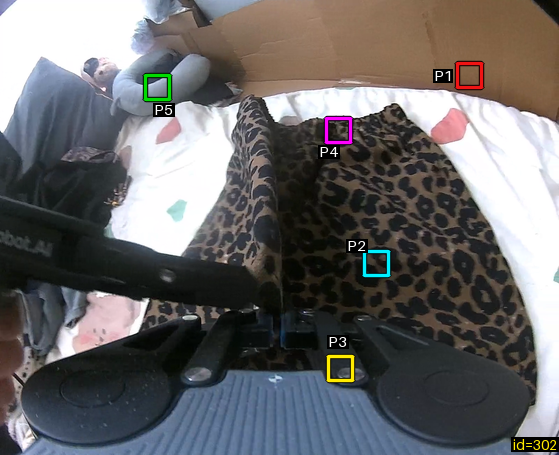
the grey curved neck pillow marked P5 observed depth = 46.8 centimeters.
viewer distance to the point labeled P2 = 21.4 centimeters.
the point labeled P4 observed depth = 29.5 centimeters.
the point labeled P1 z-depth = 27.4 centimeters.
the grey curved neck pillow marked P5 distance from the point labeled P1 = 62.1 centimeters.
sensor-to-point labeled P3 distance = 5.9 centimeters.
